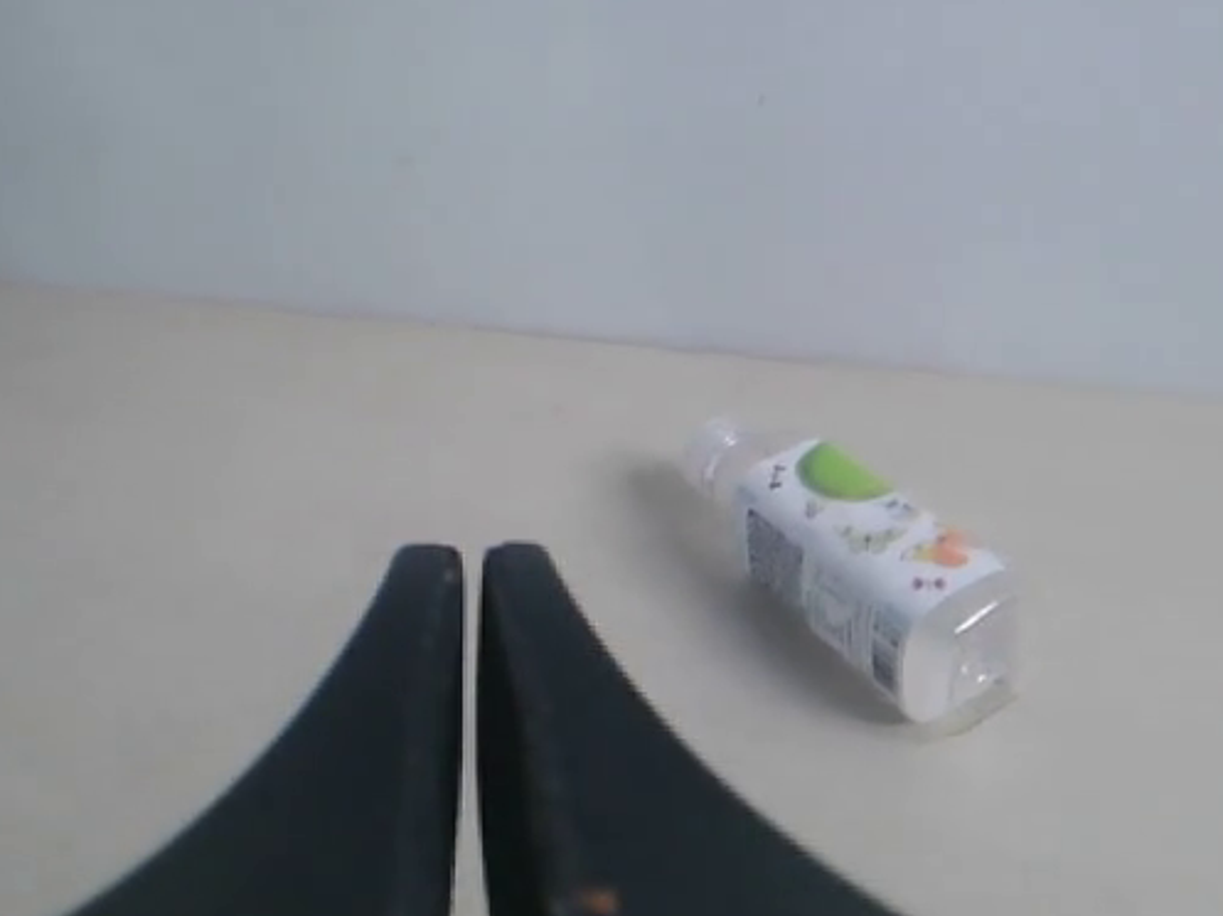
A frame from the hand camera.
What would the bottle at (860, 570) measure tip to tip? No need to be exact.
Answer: 0.17 m.
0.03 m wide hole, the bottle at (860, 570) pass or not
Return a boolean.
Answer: False
